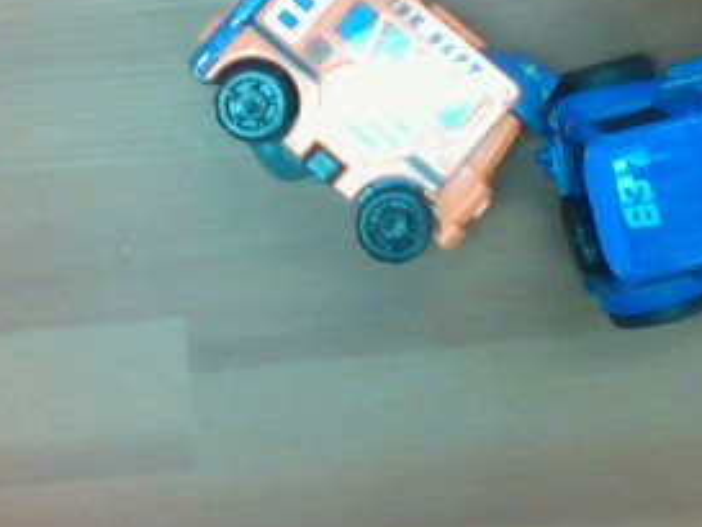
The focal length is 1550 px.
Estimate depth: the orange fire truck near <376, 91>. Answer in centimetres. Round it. approximately 40cm
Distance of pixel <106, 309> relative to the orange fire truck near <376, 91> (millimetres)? approximately 102mm
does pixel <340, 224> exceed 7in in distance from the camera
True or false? true
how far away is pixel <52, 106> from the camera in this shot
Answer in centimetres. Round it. approximately 44cm
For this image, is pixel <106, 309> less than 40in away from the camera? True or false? true
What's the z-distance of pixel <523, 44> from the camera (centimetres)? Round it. approximately 43cm
